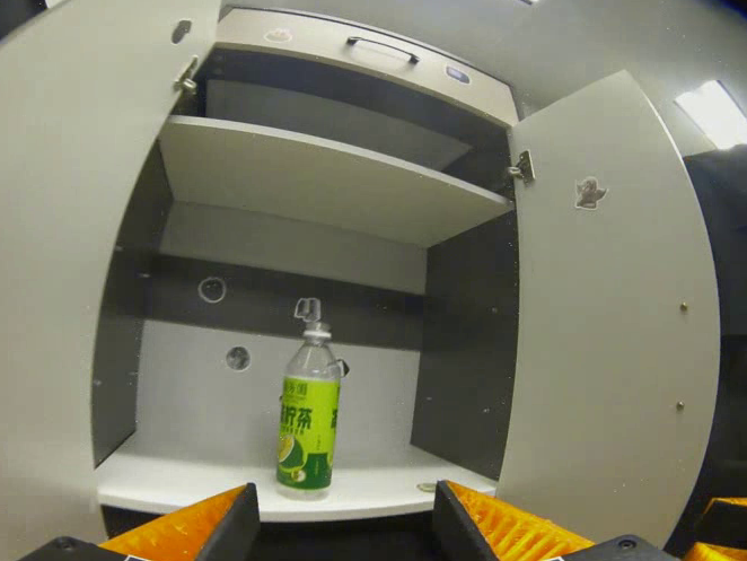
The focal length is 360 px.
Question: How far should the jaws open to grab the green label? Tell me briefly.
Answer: Somewhere near 5.6 centimeters.

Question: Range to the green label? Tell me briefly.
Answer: The green label sits about 34.2 centimeters away.

